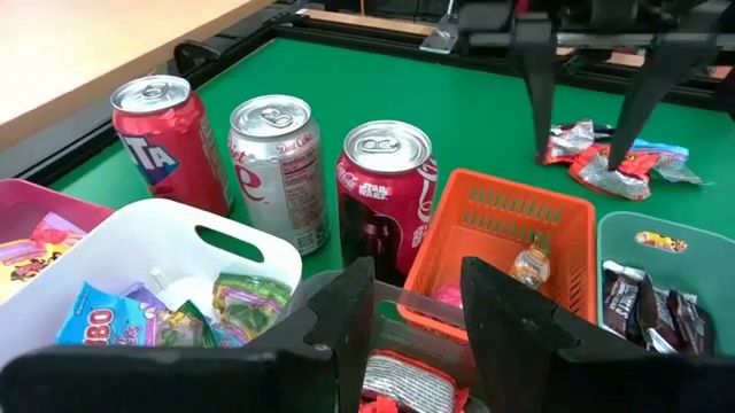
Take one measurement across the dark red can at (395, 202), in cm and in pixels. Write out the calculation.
Actual size ≈ 6.1 cm
Opposite edges: (337, 191), (431, 210)
Size in the image = √((431 − 337)² + (210 − 191)²) = 96 px
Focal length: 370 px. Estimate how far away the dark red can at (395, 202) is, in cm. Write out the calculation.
Depth = focal length × actual size ÷ size in the image = 370 × 6.1 ÷ 96 = 23.5 cm
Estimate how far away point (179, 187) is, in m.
0.298
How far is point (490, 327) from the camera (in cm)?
8.1
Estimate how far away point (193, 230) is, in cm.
25.7
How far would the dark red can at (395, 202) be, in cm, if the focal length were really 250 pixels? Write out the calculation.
Depth = focal length × actual size ÷ size in the image = 250 × 6.1 ÷ 96 = 15.9 cm
